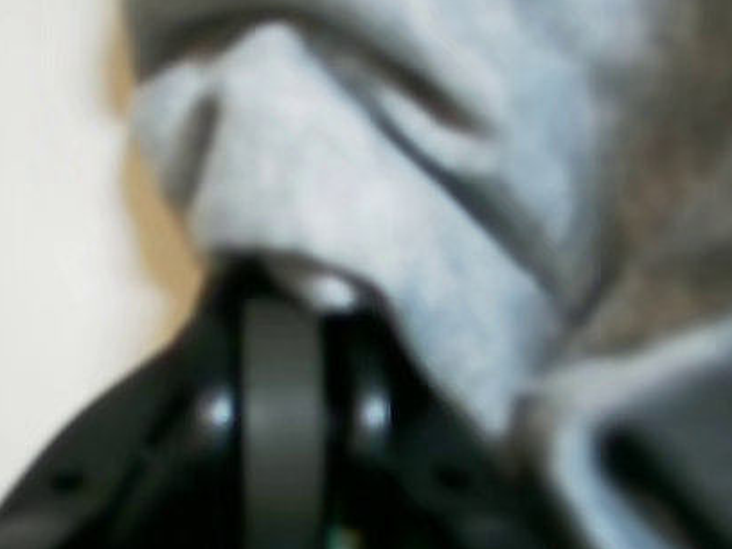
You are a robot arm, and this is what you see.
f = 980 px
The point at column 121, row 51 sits 132 mm from the camera.
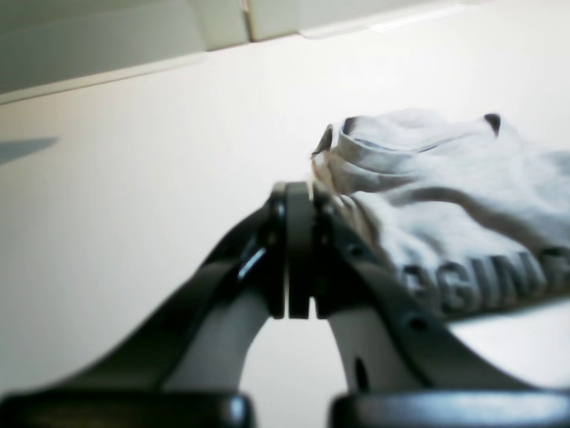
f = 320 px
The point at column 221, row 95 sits 481 mm from the camera.
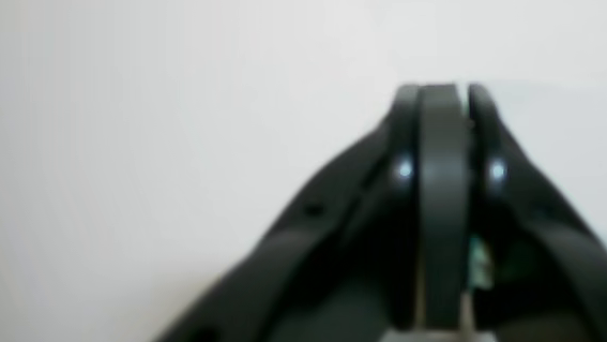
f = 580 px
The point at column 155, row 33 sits 155 mm from the camera.
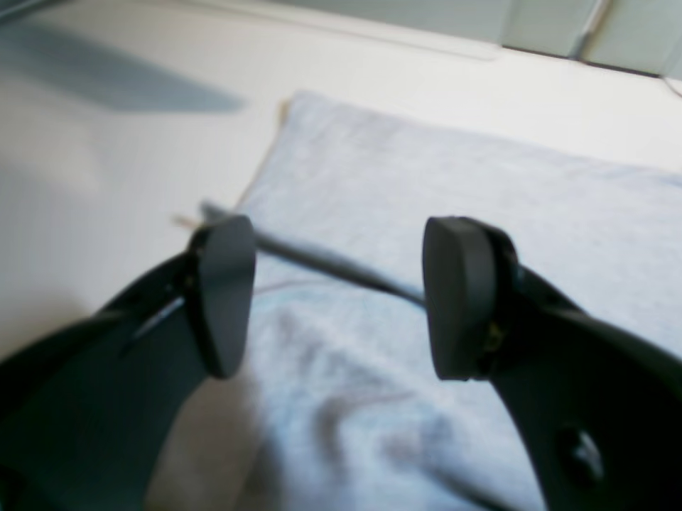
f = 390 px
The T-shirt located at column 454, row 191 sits 278 mm from the camera.
